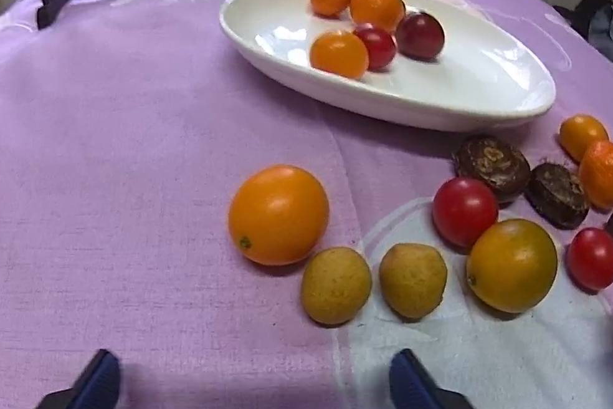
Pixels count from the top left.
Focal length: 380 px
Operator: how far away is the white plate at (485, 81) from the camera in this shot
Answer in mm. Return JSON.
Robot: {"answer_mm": 235}
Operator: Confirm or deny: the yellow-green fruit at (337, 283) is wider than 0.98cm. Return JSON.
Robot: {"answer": true}
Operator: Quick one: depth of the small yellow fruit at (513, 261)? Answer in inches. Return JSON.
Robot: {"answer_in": 4.7}
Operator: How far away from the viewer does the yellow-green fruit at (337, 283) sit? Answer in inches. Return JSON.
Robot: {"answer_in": 4.9}
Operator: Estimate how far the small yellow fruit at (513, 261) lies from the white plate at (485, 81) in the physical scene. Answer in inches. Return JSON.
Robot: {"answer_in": 7.8}
